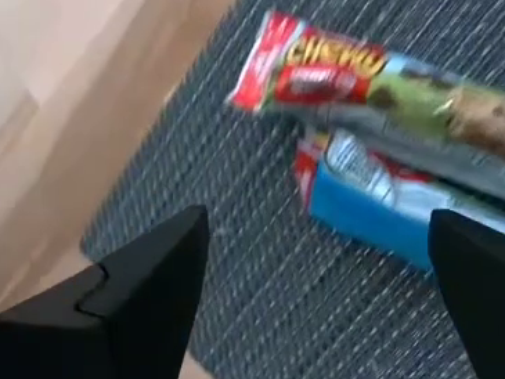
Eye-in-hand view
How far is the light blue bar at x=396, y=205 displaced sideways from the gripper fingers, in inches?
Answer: 1.0 in to the right, approximately.
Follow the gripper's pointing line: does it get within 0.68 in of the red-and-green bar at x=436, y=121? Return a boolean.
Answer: false
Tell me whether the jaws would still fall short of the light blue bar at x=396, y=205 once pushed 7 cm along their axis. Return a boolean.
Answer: false
